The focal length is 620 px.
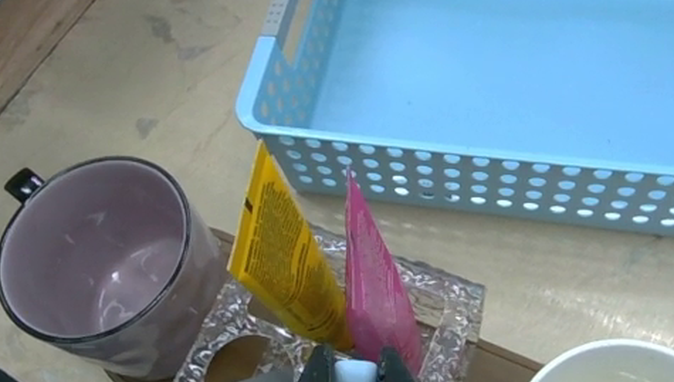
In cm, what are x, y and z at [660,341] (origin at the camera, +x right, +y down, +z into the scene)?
(17.4, 8.1, 31.9)

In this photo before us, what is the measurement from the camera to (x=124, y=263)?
35.1cm

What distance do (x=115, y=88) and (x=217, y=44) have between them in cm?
8.3

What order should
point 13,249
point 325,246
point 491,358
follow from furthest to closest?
1. point 491,358
2. point 13,249
3. point 325,246

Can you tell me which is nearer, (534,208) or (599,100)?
(534,208)

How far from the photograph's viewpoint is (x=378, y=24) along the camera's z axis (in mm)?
458

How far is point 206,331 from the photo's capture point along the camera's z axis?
250mm

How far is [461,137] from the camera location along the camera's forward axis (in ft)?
1.308

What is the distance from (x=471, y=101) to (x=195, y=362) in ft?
0.839

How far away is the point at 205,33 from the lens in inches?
19.14

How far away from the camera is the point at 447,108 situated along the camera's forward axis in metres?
0.412

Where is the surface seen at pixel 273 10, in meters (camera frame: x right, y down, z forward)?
(-0.037, -0.106, 0.367)

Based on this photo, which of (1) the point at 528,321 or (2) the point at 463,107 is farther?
(2) the point at 463,107

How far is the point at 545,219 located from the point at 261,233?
21.3 cm

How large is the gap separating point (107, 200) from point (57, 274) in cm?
4.3

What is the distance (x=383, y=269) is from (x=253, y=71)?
0.181 m

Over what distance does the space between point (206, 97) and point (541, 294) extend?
0.270 metres

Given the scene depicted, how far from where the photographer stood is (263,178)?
207 mm

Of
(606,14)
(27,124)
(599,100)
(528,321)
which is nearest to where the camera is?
(528,321)

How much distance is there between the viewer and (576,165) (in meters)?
0.287

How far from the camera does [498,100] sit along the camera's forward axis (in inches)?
16.08

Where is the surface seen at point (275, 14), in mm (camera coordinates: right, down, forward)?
(-35, -103, 365)

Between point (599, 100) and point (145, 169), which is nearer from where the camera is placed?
point (145, 169)
